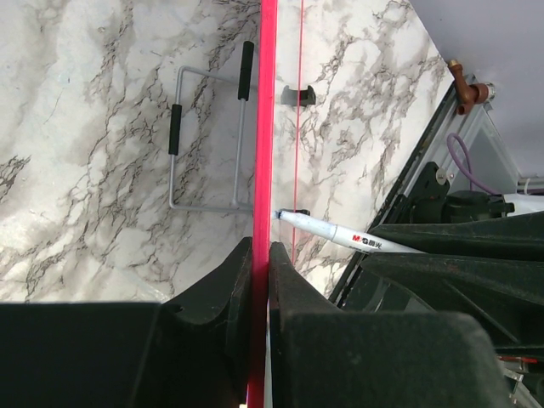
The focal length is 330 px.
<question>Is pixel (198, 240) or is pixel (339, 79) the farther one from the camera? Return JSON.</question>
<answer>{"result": "pixel (339, 79)"}</answer>
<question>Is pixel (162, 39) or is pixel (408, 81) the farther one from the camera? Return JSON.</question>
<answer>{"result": "pixel (408, 81)"}</answer>
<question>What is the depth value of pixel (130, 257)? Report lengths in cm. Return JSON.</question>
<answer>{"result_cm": 33.7}</answer>
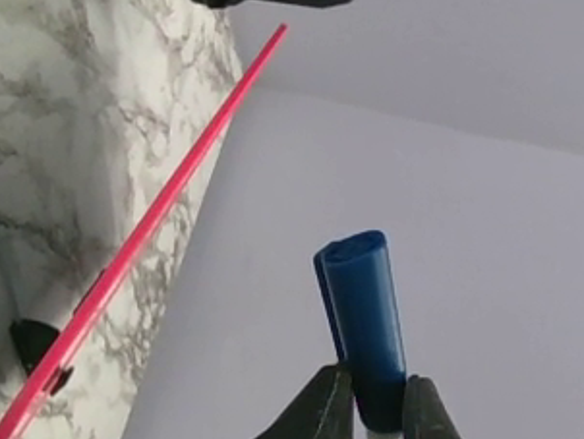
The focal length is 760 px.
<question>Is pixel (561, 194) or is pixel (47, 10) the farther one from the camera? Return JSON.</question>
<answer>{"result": "pixel (561, 194)"}</answer>
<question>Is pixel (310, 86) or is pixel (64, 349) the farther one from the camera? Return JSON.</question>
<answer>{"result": "pixel (310, 86)"}</answer>
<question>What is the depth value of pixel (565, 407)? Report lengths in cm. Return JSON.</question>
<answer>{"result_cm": 86.7}</answer>
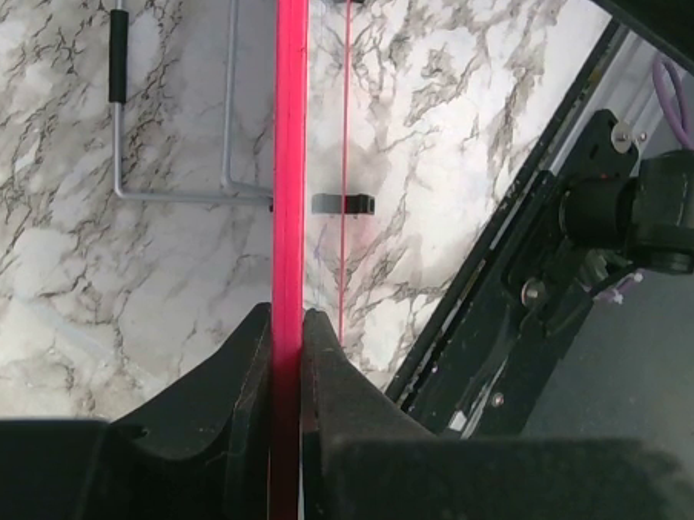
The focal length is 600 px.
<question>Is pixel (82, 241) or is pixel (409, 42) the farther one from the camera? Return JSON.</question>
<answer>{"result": "pixel (409, 42)"}</answer>
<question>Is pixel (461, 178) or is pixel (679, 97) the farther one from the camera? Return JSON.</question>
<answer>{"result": "pixel (679, 97)"}</answer>
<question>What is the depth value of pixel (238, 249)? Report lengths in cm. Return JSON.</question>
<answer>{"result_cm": 39.4}</answer>
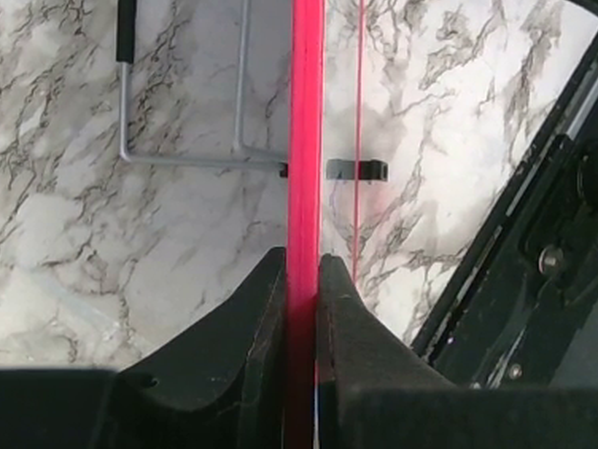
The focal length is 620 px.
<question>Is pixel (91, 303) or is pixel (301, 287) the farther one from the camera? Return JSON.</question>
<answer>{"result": "pixel (91, 303)"}</answer>
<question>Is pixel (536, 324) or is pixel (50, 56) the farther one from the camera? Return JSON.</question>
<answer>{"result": "pixel (536, 324)"}</answer>
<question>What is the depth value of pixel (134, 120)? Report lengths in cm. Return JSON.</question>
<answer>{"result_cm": 36.2}</answer>
